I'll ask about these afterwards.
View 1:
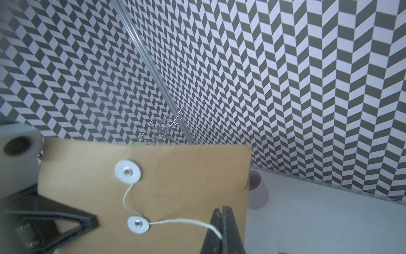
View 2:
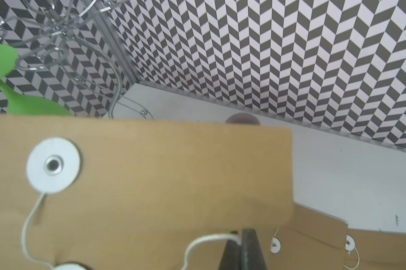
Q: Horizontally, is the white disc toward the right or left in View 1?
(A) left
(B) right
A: A
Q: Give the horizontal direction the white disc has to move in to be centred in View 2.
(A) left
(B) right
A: B
